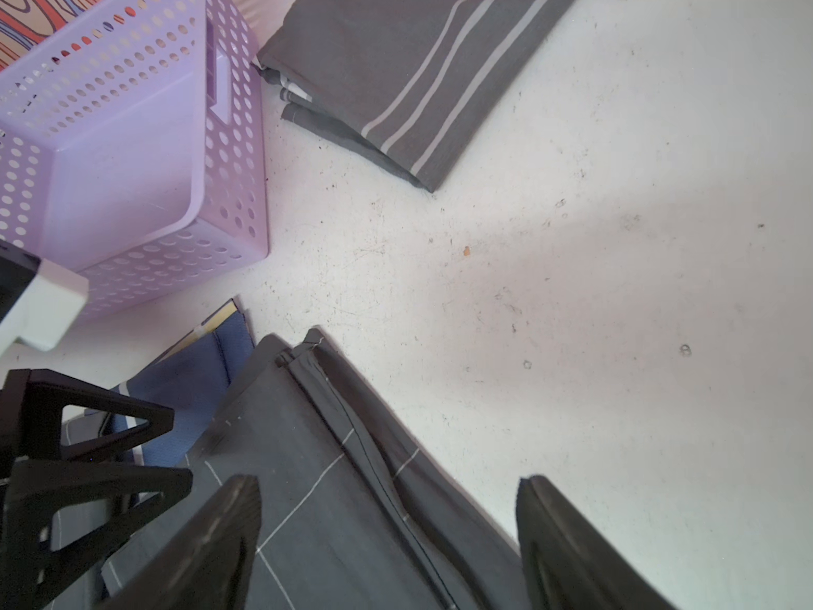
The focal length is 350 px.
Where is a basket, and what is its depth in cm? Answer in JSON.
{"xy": [103, 163], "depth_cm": 40.1}
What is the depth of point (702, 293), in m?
0.191
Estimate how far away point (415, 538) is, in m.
0.204
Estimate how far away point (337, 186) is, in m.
0.285
